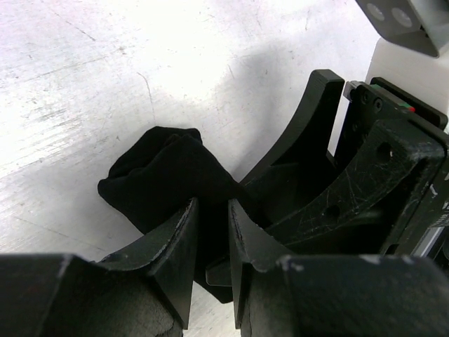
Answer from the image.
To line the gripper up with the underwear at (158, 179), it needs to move 1.1 inches left.
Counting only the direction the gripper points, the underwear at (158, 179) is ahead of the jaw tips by 0.3 inches.
